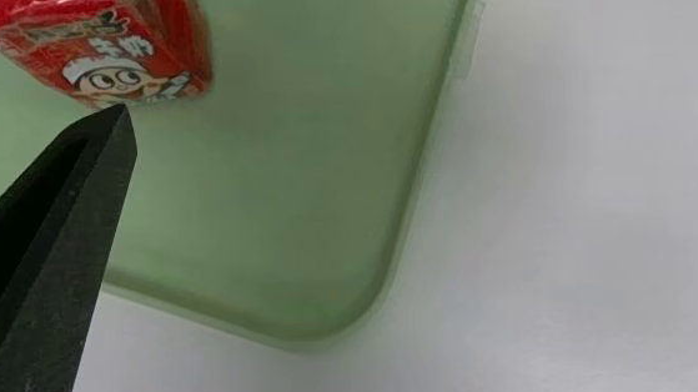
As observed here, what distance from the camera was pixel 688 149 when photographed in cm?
28.4

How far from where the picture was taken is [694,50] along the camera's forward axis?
288 mm

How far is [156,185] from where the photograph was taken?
30.6 centimetres

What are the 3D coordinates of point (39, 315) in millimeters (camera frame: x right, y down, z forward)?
(-32, 12, 86)

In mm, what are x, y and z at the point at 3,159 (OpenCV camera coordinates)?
(-133, -14, 315)

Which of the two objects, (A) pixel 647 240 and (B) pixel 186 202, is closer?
(A) pixel 647 240

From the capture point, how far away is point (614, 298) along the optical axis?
0.282 meters

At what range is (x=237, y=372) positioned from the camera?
296 mm

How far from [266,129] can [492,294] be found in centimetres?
10.2

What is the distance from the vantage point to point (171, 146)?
307 mm

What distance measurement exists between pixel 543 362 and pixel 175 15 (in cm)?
17.3

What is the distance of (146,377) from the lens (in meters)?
0.300

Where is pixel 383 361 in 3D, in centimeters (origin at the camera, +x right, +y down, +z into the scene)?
(1.3, 5.9, 29.0)

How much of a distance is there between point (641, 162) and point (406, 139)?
0.084 metres

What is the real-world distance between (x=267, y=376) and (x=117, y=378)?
0.056 meters

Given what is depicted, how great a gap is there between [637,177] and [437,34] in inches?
3.50

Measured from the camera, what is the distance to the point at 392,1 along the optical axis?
0.302 metres

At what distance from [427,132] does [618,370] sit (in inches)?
4.19

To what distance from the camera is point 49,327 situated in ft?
0.295

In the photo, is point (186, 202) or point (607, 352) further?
point (186, 202)
